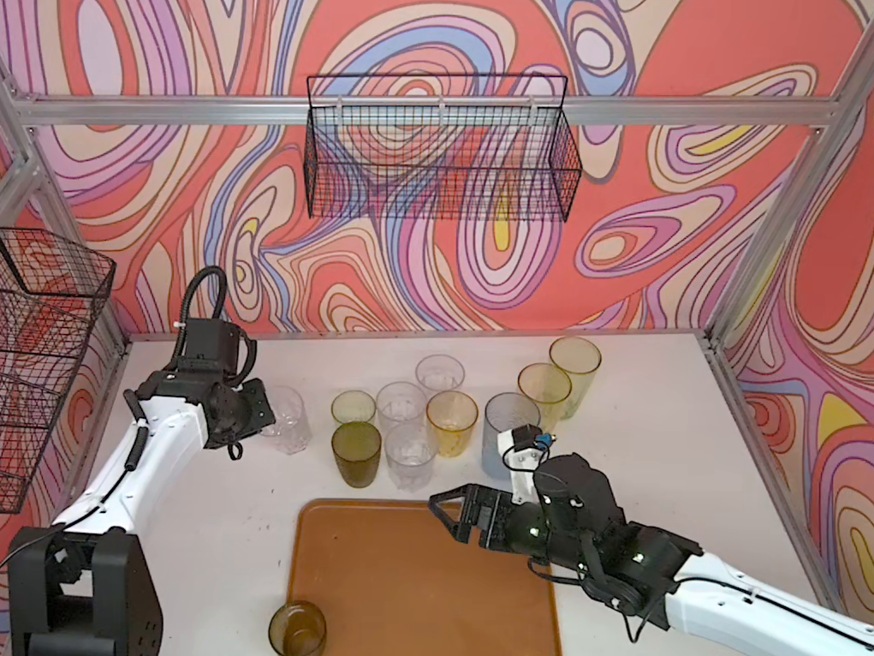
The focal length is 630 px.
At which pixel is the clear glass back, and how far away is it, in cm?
(437, 372), 112.5 cm
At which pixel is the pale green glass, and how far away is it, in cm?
(347, 407), 103.8 cm
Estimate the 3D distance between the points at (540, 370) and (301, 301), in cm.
48.3
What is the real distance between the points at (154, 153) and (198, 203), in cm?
9.9
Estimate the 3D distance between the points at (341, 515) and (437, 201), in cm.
54.5
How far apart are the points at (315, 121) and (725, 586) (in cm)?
77.4
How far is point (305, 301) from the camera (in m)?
1.211
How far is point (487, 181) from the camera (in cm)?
103.0
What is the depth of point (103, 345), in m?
1.224
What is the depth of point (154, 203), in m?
1.043
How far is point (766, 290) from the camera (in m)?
1.125
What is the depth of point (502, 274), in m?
1.173
